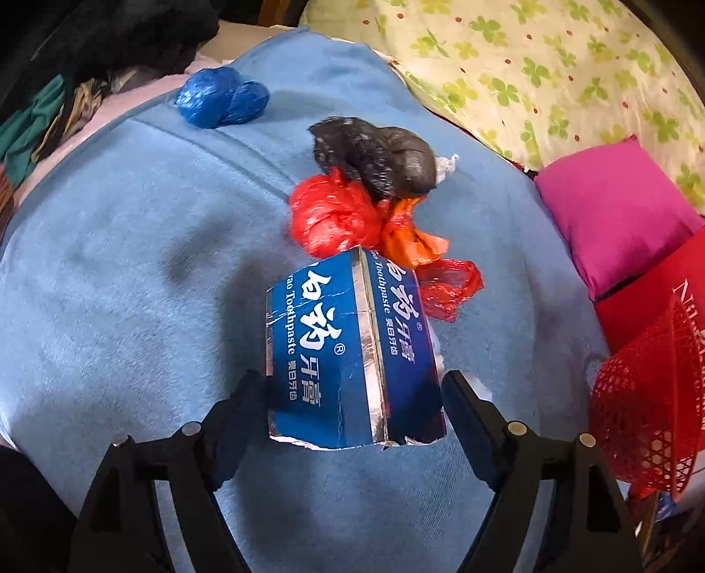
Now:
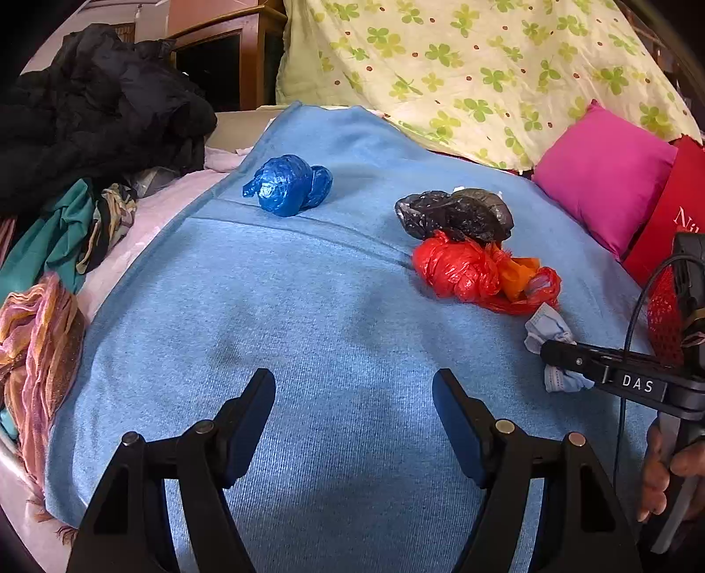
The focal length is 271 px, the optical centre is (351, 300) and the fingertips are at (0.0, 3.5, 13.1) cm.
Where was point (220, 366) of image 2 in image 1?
[66, 262]
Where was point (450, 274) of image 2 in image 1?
[305, 218]
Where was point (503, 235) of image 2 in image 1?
[414, 194]
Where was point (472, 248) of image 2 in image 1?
[347, 193]
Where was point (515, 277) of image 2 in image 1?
[399, 251]
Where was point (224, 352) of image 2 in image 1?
[75, 250]
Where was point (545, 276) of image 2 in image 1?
[464, 273]
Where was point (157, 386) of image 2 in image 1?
[30, 272]
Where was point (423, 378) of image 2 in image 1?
[200, 330]
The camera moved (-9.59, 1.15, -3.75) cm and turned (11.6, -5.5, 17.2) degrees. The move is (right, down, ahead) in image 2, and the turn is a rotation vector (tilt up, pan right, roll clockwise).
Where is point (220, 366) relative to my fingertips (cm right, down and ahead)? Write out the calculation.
In image 1: (66, 262)
Lens distortion: too large to triangulate
Depth ≈ 15.9 cm
Right of the camera ≈ -8.6 cm
Down from the camera ≈ 4.3 cm
Offset = (right, down, depth) - fingertips = (-8.6, 4.3, 15.9) - (0.0, 3.5, 13.1) = (-8.6, 0.8, 2.8) cm
Between the fingers? no
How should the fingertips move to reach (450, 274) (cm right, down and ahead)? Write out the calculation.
In image 1: (305, 218)
Lens distortion: small
Corrected for the turn = (305, 218) rotated by (-11.6, 5.5, -17.2) degrees = (319, 288)
Parallax in x = 319 - 450 = -131 px
Pixels from centre = 319 - 351 = -32 px
Depth = (focal length * move right - pixels from centre * move ahead) / parallax = (271 * (-9.59) - (-32) * (-3.75)) / (-131) = (-2598.89 - 120) / (-131) = -2718.89 / (-131) = 20.8 cm
Right of the camera ≈ 8.0 cm
Down from the camera ≈ -2.1 cm
Offset = (right, down, depth) - fingertips = (8.0, -2.1, 20.8) - (0.0, 3.5, 13.1) = (8.0, -5.6, 7.7) cm
Between the fingers? no
